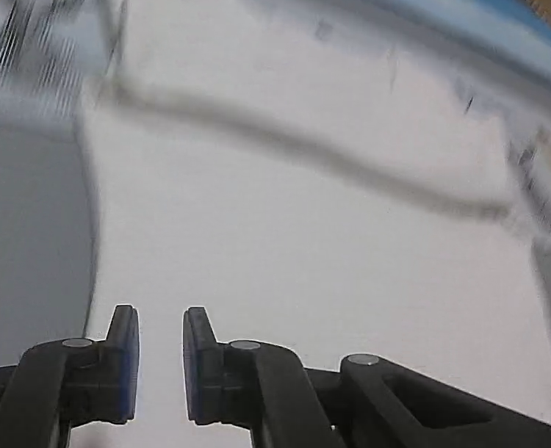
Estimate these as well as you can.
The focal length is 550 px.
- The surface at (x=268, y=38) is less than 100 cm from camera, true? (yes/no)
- Yes
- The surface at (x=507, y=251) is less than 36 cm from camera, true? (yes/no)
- No
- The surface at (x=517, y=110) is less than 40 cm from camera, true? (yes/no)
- No
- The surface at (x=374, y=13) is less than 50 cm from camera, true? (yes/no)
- No
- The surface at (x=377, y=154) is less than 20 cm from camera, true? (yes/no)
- No
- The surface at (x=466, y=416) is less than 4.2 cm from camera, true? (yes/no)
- No
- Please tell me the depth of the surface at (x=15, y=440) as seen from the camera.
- 6.4 cm
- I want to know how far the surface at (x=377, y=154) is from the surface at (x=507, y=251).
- 18.7 cm
